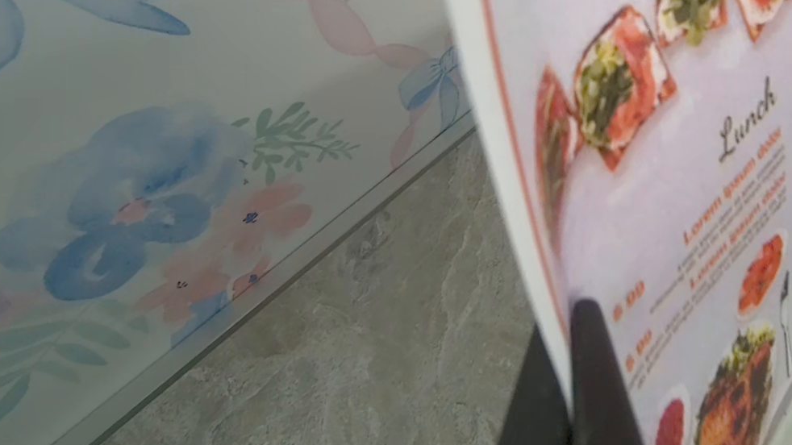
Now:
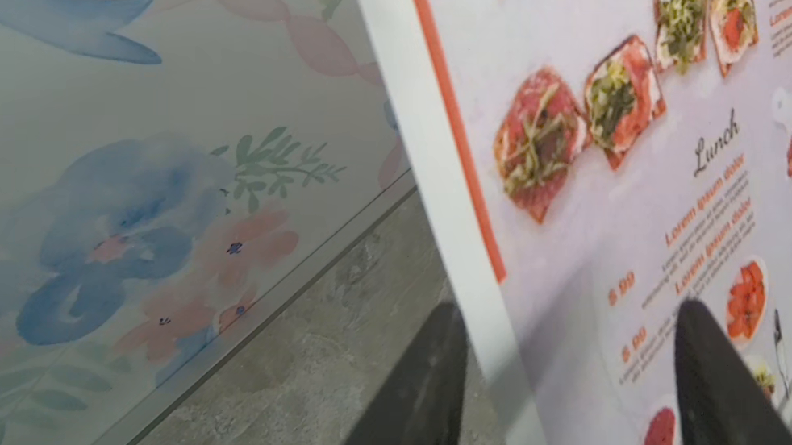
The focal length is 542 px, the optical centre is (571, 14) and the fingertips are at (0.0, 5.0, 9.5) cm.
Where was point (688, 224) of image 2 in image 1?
[711, 216]
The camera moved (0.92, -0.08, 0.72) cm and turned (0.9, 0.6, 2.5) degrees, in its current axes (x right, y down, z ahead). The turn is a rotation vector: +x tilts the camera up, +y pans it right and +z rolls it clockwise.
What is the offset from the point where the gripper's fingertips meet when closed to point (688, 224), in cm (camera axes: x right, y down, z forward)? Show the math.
In image 1: (711, 216)
Lens distortion: small
Corrected for the turn = (711, 216) rotated by (-0.9, -0.6, -2.5) degrees = (715, 219)
Shift in x = 715 - 688 = 27 px
Pixels from centre = 715 - 571 = 144 px
Depth = (focal length * move right - pixels from centre * move ahead) / shift = (542 * 0.92 - 144 * 0.72) / 27 = (498.64 - 103.68) / 27 = 394.96 / 27 = 14.6 cm
Right of the camera: about 3.2 cm
Down from the camera: about 5.3 cm
Offset = (right, down, depth) - fingertips = (3.2, 5.3, 14.6) - (0.0, 5.0, 9.5) = (3.2, 0.3, 5.1) cm
Would the fingertips close on that exact spot? no
